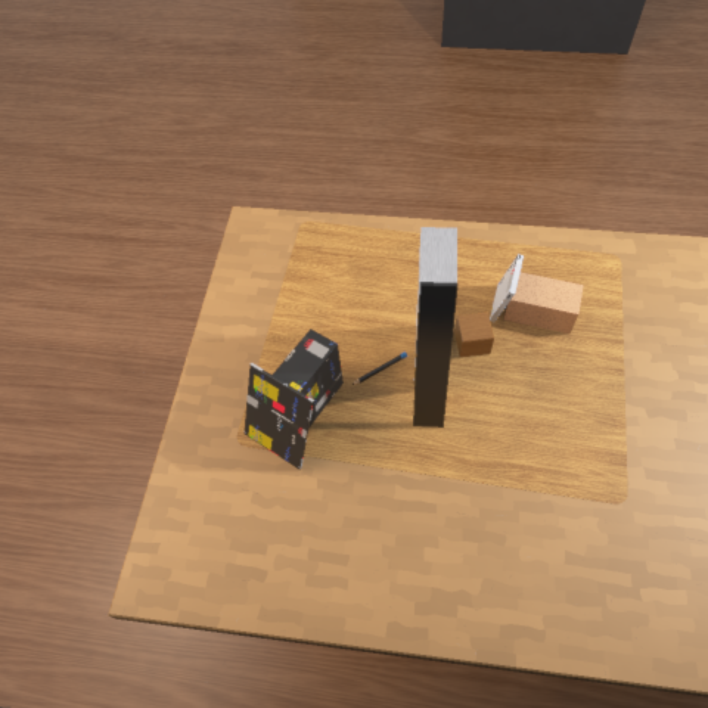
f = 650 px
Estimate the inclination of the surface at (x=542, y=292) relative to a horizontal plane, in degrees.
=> 0
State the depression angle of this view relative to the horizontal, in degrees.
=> 59
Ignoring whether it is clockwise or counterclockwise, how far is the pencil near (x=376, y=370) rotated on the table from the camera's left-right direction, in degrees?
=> 32
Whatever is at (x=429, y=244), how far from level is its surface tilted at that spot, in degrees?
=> 0
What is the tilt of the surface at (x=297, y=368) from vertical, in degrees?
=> 90
